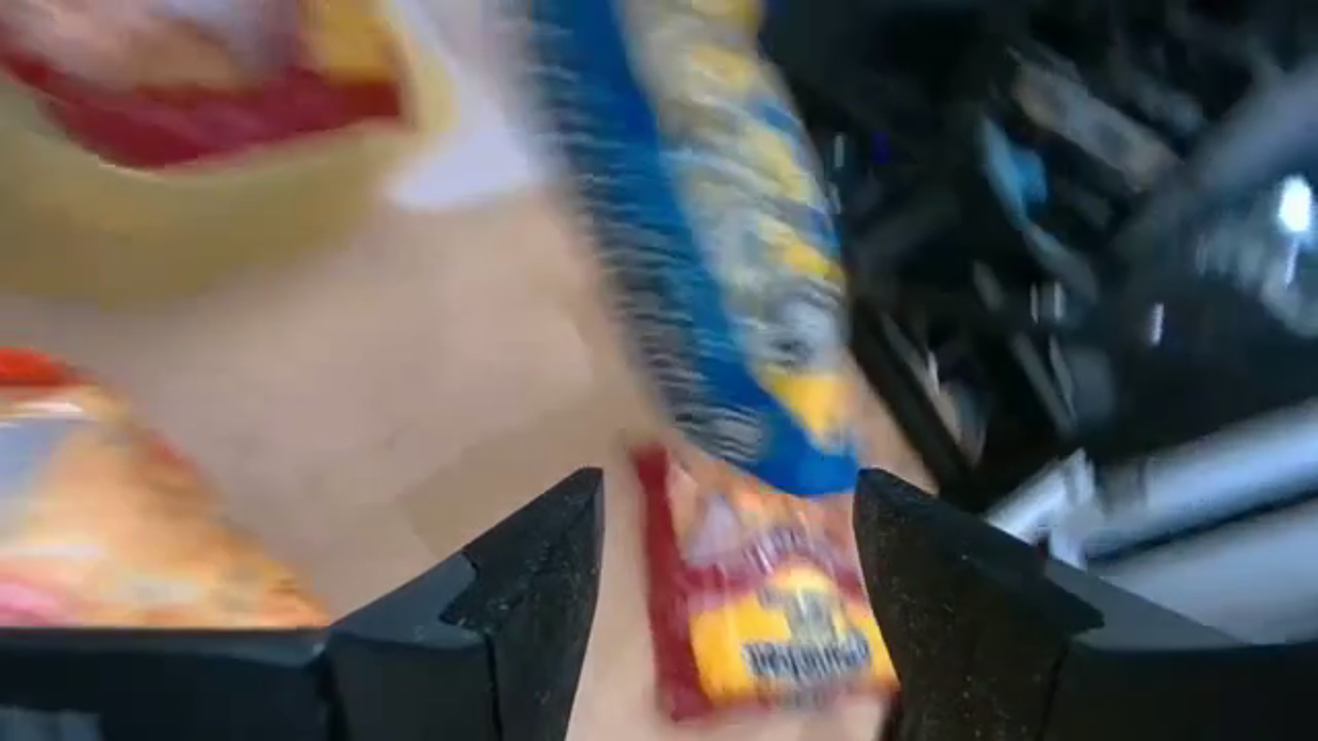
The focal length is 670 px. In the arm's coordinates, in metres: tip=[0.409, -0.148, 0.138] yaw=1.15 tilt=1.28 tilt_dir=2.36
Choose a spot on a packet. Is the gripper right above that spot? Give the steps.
Packet: at (684, 75)
Going straight down, the gripper lands at: (287, 699)
Offset right in the image ~ -0.032 m (as if seen from straight overhead; perspective puts the point's pixel right of the landing spot)
Offset up in the image ~ 0.079 m
Image right, in the arm's axes = (cos(yaw), sin(yaw)) = (cos(1.15), sin(1.15)) = (0.408, 0.913)
Image up, in the arm's axes = (-sin(yaw), cos(yaw)) = (-0.913, 0.408)
Move = offset right * image right + offset up * image up = -0.032 * (0.408, 0.913) + 0.079 * (-0.913, 0.408) = (-0.085, 0.003) m
Target = tip + move = (0.409, -0.148) + (-0.085, 0.003) = (0.324, -0.145) m
Length of the move = sqrt((-0.085)**2 + 0.003**2) = 0.085 m
Lined up (within 0.02 m)? 0.085 >= 0.02, so no
